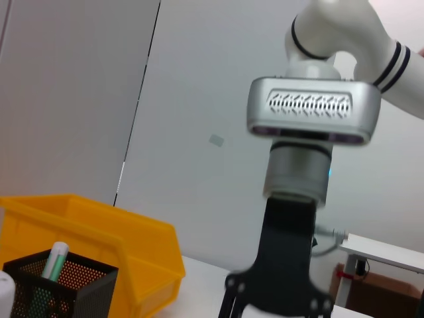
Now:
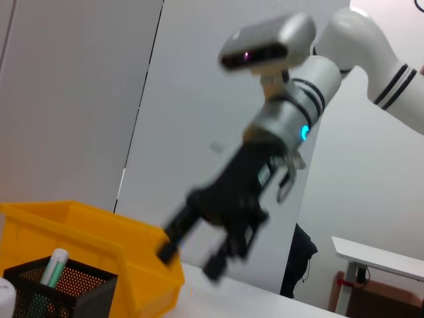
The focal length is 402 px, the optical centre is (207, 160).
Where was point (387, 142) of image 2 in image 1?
[387, 134]
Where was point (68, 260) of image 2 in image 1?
[68, 253]
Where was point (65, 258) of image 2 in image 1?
[66, 251]
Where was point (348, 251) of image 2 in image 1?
[348, 243]
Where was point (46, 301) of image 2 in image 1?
[46, 295]
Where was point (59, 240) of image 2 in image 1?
[59, 234]
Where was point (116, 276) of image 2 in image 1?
[116, 269]
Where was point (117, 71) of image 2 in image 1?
[116, 63]
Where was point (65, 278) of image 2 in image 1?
[66, 271]
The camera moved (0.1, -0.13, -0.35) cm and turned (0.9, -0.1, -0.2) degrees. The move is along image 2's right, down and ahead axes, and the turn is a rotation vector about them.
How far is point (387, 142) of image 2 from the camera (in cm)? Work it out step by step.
Same point in image 1: (387, 134)
Lens distortion: small
With the camera's turn undone = (387, 134) rotated by (-0.9, 0.1, 0.2) degrees = (388, 141)
Disparity in x = 388 - 387 = 1 px, too small to triangulate
Estimated depth ~ 241.1 cm
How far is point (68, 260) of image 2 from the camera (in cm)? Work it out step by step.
Same point in image 1: (68, 253)
Lens distortion: small
With the camera's turn undone = (68, 253) rotated by (-0.9, 0.1, 0.2) degrees = (68, 259)
Disparity in y = 259 - 260 = -1 px, too small to triangulate
Estimated depth ~ 39.7 cm
